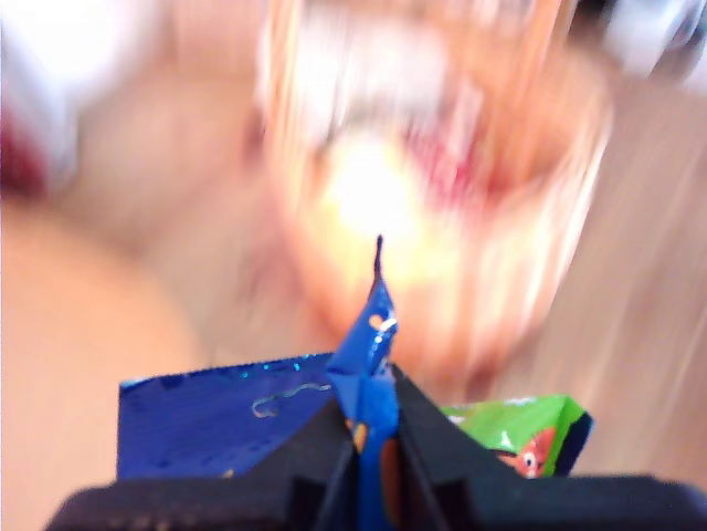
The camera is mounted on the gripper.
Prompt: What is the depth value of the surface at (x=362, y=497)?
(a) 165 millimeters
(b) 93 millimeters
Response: (b) 93 millimeters

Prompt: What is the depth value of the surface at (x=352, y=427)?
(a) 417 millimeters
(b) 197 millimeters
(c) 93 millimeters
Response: (c) 93 millimeters

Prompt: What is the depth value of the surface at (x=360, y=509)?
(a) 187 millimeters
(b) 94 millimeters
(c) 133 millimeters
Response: (b) 94 millimeters

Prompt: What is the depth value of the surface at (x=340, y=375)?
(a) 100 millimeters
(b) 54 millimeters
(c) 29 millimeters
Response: (a) 100 millimeters

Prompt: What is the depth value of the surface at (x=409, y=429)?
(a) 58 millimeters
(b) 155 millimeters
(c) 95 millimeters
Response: (c) 95 millimeters

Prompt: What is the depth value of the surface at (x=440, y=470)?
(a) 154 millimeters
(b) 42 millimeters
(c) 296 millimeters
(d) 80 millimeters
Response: (d) 80 millimeters

